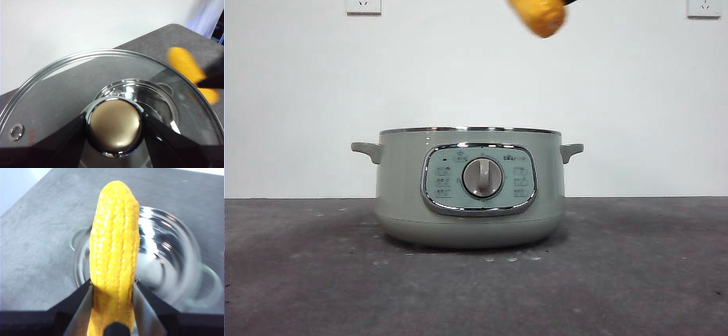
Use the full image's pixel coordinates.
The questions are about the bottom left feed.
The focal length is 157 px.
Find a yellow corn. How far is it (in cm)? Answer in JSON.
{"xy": [113, 256], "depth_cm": 10.8}
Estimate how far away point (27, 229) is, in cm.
61.8
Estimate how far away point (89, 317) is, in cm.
11.2
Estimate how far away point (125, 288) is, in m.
0.11
